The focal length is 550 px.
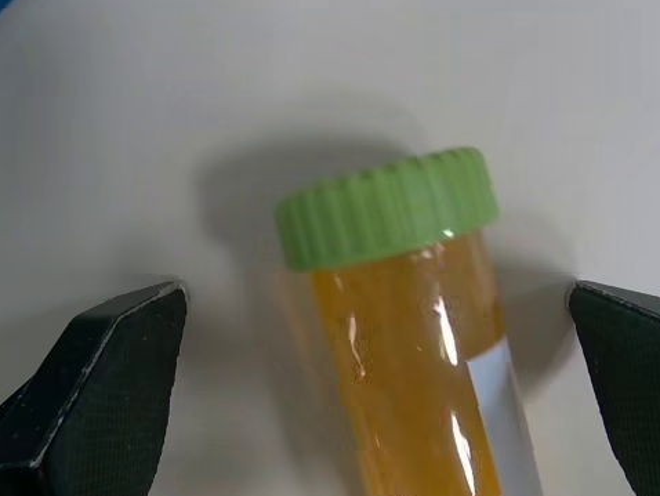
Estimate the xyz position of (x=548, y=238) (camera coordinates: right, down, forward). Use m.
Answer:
(0.041, -0.002, 0.102)

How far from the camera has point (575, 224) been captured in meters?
0.102

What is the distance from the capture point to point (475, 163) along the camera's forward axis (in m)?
0.087

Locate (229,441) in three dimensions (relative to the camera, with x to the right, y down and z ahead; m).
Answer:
(-0.019, 0.037, 0.104)

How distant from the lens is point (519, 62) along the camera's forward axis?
0.331ft

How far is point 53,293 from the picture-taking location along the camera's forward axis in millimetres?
101

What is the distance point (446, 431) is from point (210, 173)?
0.061 meters

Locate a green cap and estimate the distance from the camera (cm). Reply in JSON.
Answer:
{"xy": [387, 209], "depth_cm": 7.9}

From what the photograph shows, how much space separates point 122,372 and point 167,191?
3.9cm

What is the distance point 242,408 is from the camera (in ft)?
0.340

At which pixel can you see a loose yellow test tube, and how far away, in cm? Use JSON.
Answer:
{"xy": [419, 404], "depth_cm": 8.3}

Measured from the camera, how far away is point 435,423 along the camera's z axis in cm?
8.3

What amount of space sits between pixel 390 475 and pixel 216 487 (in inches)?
1.45

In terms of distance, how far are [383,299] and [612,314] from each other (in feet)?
0.120

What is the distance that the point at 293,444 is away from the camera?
0.105 meters

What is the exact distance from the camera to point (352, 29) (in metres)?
0.099
